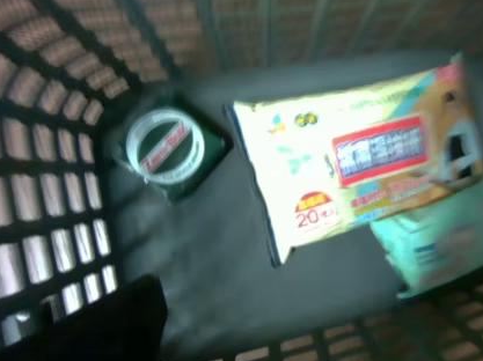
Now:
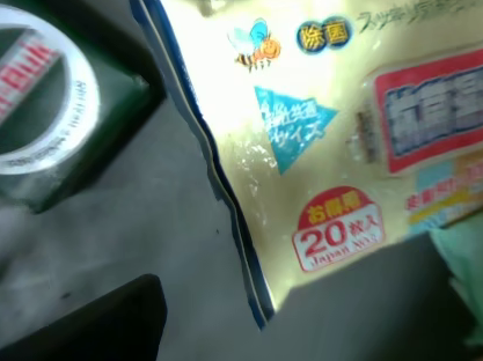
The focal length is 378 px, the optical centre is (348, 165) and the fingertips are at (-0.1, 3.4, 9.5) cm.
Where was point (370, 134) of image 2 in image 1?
[330, 166]
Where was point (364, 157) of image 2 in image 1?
[327, 177]
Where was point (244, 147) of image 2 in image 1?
[268, 171]
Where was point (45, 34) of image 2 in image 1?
[186, 122]
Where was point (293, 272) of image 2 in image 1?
[292, 237]
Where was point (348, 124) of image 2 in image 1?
[318, 160]
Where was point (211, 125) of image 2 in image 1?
[255, 159]
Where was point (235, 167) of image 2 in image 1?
[265, 178]
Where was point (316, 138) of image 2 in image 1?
[303, 167]
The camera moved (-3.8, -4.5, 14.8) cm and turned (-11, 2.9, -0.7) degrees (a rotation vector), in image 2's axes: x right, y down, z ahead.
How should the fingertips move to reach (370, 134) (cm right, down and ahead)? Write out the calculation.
Same point in image 1: (330, 166)
Lens distortion: small
Corrected for the turn = (330, 166) rotated by (11, -2.9, 0.7) degrees = (311, 92)
Shift in x = 311 - 370 = -59 px
Pixels from centre = 311 - 348 = -37 px
Depth = (focal length · move right - pixels from centre · move ahead) / shift = (378 · (-3.8) - (-37) · 14.8) / (-59) = (-1436.4 - (-547.6)) / (-59) = -888.8 / (-59) = 15.1 cm
Right of the camera = (x - centre x) · depth / focal length = (370 - 348) · 15.1 / 378 = 0.9 cm
Down from the camera = (y - centre y) · depth / focal length = (134 - 165) · 15.1 / 378 = -1.2 cm
From the fingertips = (right, down, depth) - fingertips = (0.9, -1.2, 15.1) - (-0.1, 3.4, 9.5) = (1.0, -4.6, 5.6) cm
Between the fingers? no
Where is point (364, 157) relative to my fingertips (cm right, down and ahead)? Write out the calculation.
Same point in image 1: (327, 177)
Lens distortion: small
Corrected for the turn = (327, 177) rotated by (11, -2.9, 0.7) degrees = (308, 103)
Shift in x = 308 - 364 = -56 px
Pixels from centre = 308 - 348 = -40 px
Depth = (focal length · move right - pixels from centre · move ahead) / shift = (378 · (-3.8) - (-40) · 14.8) / (-56) = (-1436.4 - (-592)) / (-56) = -844.4 / (-56) = 15.1 cm
Right of the camera = (x - centre x) · depth / focal length = (364 - 348) · 15.1 / 378 = 0.6 cm
Down from the camera = (y - centre y) · depth / focal length = (157 - 165) · 15.1 / 378 = -0.3 cm
From the fingertips = (right, down, depth) - fingertips = (0.6, -0.3, 15.1) - (-0.1, 3.4, 9.5) = (0.7, -3.7, 5.6) cm
Between the fingers? no
